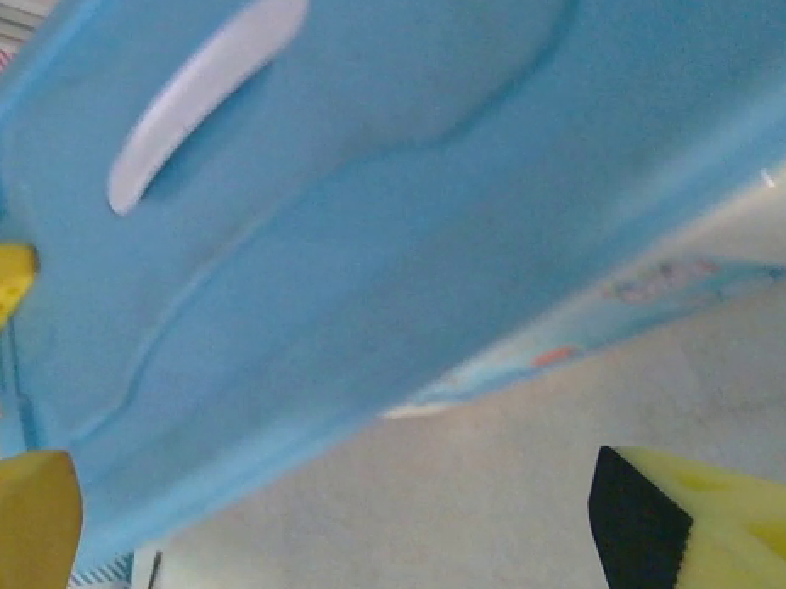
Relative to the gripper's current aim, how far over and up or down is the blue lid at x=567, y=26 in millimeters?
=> right 52, up 48
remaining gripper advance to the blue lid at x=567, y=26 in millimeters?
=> 85
